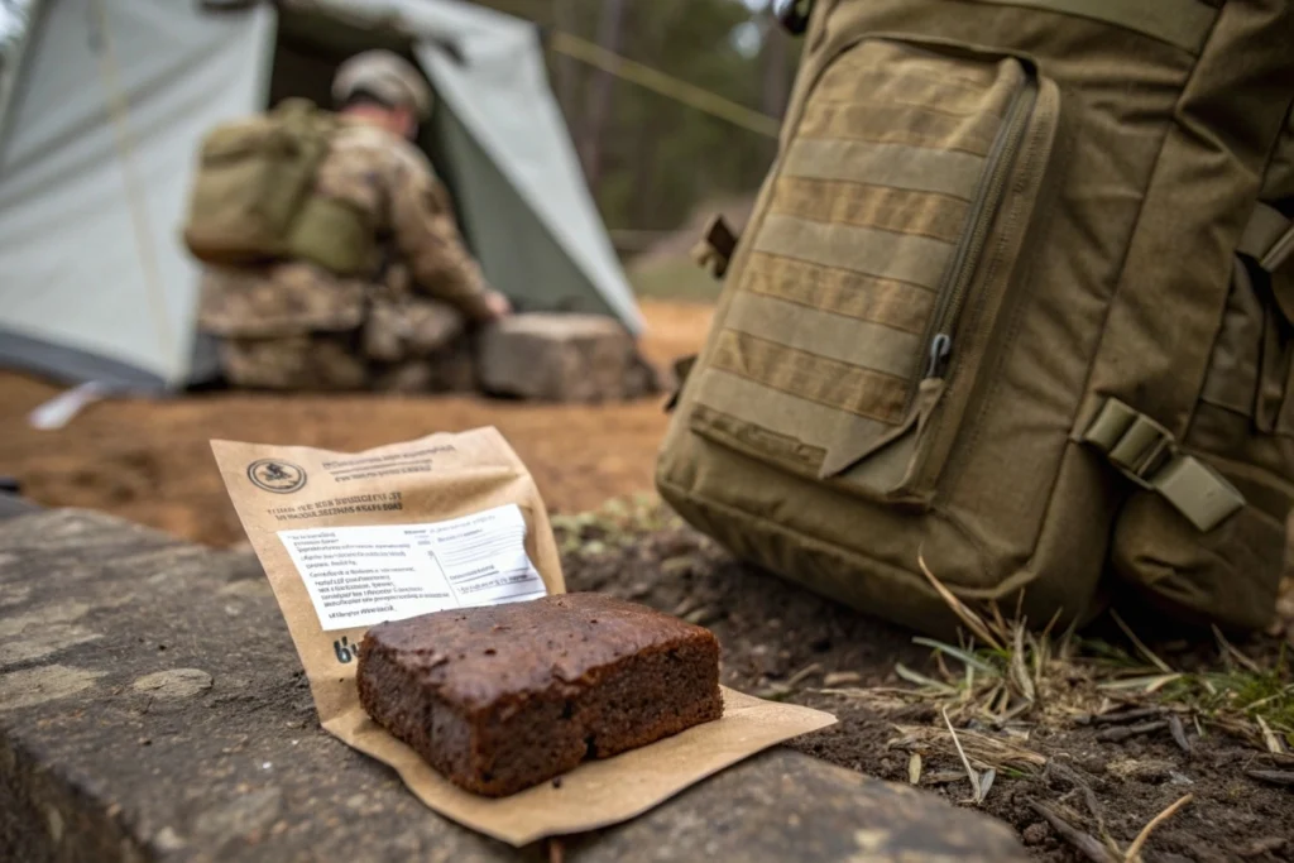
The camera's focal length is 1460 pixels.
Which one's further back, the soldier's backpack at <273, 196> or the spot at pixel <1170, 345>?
The soldier's backpack at <273, 196>
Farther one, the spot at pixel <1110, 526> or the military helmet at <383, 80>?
The military helmet at <383, 80>
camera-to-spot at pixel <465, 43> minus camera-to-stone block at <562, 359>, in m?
0.62 metres
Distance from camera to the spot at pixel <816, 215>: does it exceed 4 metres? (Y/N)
N
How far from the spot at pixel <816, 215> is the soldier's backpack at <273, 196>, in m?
1.99 metres
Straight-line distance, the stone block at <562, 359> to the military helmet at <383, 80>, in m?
0.85 metres
